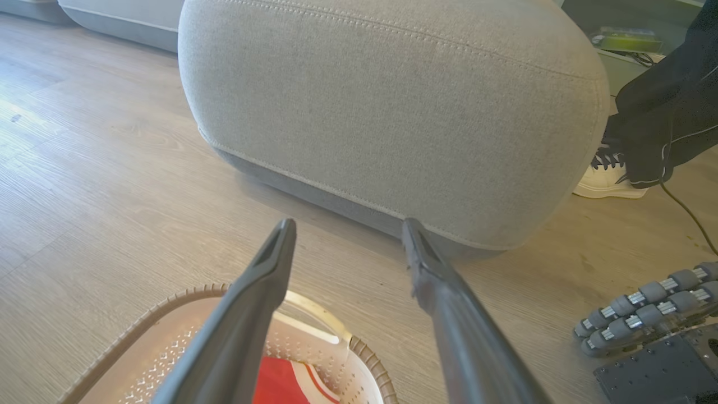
Question: Give me the depth of the white shoe.
Answer: It's 674 mm away.

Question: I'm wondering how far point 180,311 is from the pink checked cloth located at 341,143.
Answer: No pink checked cloth in view, so I can't say.

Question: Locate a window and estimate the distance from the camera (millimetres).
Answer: There isn't a window in this view.

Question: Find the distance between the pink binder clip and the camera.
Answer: This photo doesn't show any pink binder clip.

